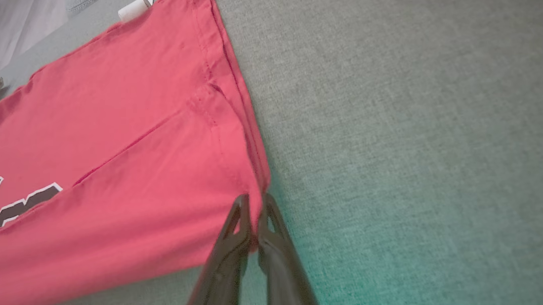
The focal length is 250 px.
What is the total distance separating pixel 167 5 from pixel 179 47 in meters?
0.055

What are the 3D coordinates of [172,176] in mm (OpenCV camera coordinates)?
(-57, 14, 137)

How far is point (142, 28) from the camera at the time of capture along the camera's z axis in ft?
0.691

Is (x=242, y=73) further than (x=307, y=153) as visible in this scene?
Yes

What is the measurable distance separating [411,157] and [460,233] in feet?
0.127

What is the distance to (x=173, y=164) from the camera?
14.0cm

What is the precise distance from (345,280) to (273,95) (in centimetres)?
10.7

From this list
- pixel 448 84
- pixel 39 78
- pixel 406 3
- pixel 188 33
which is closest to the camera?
pixel 448 84

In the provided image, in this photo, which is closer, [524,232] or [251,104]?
[524,232]

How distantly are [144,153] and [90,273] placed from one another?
7.4 cm

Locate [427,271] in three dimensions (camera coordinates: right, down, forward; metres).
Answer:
(0.067, 0.051, 0.105)

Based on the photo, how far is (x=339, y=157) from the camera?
130 mm

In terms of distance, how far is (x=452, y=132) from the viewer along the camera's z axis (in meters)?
0.124

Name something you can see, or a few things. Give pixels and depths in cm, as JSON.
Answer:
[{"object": "red garment", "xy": [104, 146], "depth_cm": 16.5}]

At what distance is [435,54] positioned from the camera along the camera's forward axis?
0.464 feet

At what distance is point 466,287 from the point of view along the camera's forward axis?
10.1cm

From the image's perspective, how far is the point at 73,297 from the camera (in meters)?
0.122

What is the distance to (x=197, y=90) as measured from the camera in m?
0.159
